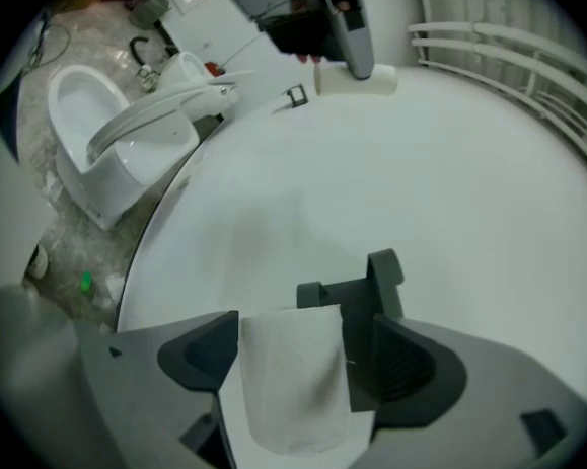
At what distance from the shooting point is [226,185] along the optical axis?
0.471 meters

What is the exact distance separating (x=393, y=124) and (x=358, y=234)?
1.295ft

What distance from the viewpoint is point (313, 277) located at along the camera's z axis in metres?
0.221

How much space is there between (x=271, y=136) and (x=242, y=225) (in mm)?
456

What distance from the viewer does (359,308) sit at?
0.569ft

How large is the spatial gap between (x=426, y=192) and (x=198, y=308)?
0.491m

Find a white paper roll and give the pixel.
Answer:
(292, 377)

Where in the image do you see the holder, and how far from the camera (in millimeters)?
(385, 276), 105 millimeters

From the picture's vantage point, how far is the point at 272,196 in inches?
13.86

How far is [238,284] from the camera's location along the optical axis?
0.876ft

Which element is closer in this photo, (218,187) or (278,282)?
(278,282)

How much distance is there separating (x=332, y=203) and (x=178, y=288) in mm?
414

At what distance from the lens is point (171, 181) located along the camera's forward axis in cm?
85.1

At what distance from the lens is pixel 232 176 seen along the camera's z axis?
1.606ft

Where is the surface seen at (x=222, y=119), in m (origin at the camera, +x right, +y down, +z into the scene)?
(-0.808, -1.297, 1.416)

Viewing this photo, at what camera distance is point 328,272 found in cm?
21.6

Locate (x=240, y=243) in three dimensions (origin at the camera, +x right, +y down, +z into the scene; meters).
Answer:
(-0.111, 0.019, 0.313)

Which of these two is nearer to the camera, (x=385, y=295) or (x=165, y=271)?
(x=385, y=295)

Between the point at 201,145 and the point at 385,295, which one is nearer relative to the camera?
the point at 385,295
